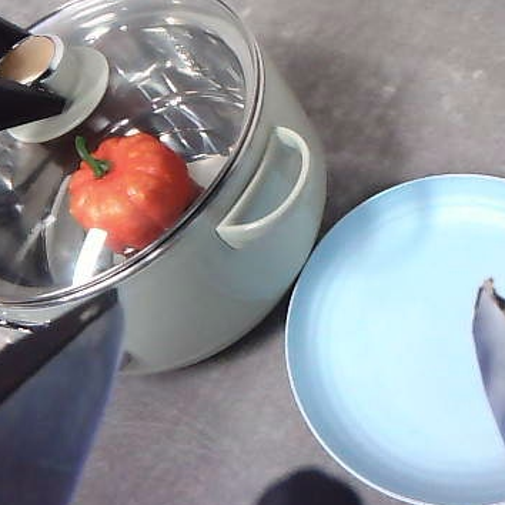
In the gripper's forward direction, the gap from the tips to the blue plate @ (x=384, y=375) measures 20.5cm.
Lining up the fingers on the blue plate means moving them 5.2cm right and 17.9cm down.
